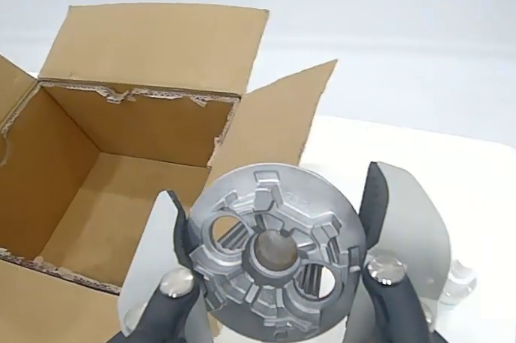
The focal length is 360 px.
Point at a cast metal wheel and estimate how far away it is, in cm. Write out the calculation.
Position in the image: (275, 264)
Edges: (276, 164), (276, 341)
Apparent size = 341 - 164 = 177 px
Real size ≈ 5.5 cm
Distance from the camera = focal length · real size / apparent size = 360 · 5.5 / 177 = 11.2 cm
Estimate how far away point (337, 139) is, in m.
0.535
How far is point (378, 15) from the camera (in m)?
1.653
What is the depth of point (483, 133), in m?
1.221
